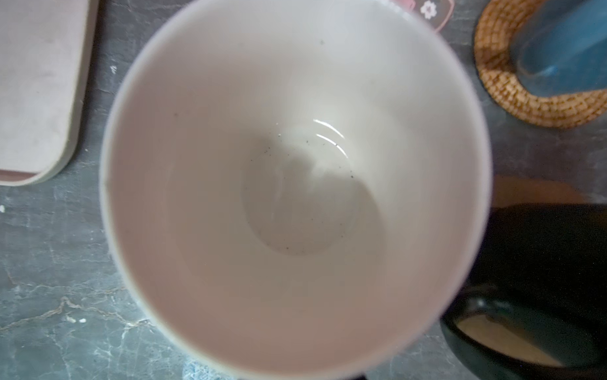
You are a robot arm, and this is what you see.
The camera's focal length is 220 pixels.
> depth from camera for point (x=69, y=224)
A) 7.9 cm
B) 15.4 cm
B
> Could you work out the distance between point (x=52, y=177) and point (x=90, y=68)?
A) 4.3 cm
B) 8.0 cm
B
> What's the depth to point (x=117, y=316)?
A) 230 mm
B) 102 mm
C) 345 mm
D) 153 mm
D
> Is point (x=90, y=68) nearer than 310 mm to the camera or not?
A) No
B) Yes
B
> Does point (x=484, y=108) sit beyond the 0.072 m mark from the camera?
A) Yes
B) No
A
